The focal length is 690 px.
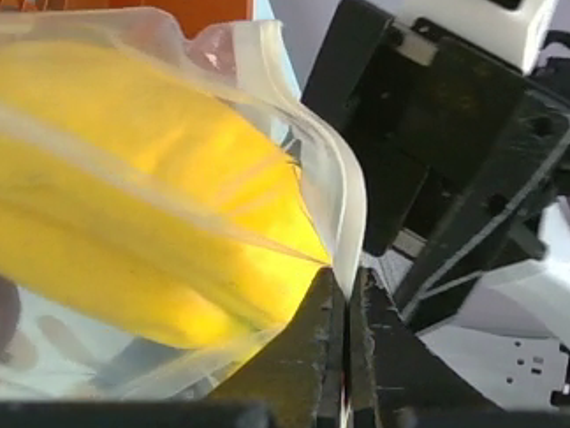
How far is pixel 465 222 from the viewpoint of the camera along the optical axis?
243mm

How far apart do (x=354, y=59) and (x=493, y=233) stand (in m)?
0.087

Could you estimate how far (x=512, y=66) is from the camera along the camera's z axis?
259 millimetres

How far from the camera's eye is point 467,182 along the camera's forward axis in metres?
0.264

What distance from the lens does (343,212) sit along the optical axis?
0.453ft

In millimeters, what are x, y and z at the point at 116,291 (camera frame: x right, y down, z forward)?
(-45, 20, 191)

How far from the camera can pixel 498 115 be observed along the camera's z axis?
0.256m

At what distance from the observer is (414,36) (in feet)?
0.868

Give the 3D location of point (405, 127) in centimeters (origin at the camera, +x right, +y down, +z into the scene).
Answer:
(4.9, -3.6, 27.5)

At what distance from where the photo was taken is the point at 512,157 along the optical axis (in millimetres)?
242

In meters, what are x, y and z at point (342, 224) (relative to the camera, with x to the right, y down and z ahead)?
(0.011, 0.002, 0.137)

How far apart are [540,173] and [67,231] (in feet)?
0.521

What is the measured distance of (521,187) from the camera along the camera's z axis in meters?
0.239

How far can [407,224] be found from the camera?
286 mm
